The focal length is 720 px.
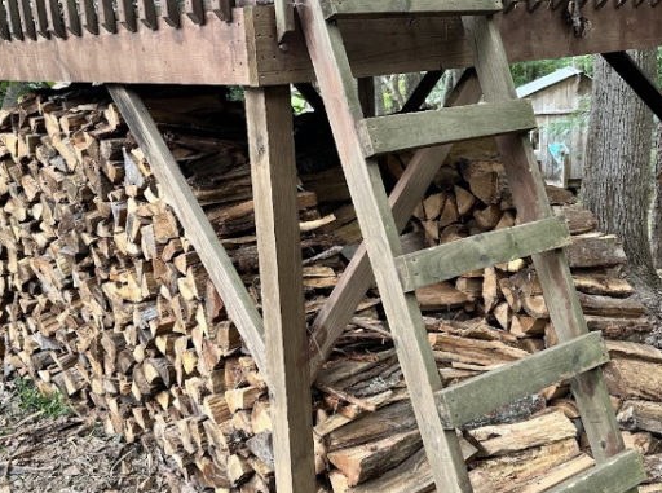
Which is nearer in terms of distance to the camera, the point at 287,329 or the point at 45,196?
the point at 287,329

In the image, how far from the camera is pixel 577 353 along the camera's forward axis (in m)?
2.33

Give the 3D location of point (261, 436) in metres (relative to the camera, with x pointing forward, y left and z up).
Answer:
(3.00, 0.29, -0.80)

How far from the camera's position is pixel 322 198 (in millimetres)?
3726

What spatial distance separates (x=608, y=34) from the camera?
3604 mm

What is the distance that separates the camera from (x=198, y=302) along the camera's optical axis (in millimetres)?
3228

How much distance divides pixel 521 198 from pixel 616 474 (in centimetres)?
98

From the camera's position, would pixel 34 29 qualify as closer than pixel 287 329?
No

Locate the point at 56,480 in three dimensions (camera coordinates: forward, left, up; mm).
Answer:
(3979, 1530, -1307)

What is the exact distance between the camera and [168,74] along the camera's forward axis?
112 inches

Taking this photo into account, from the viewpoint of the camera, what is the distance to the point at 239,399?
307 cm

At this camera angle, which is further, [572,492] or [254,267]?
[254,267]

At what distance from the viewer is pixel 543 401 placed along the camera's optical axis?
124 inches

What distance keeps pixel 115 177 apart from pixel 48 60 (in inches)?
29.7

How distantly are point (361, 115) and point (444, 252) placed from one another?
1.58ft

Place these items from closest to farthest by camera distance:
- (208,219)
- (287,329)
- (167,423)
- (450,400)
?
(450,400) < (287,329) < (208,219) < (167,423)

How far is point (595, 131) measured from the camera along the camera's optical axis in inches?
256

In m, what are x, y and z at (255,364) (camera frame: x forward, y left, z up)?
(3.08, 0.32, -0.51)

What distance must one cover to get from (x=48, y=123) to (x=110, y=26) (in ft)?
3.67

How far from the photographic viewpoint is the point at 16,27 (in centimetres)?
400

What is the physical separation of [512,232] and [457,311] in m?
1.26

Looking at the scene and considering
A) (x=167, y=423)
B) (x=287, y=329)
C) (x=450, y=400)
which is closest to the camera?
(x=450, y=400)

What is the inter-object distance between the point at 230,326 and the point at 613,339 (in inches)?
72.9
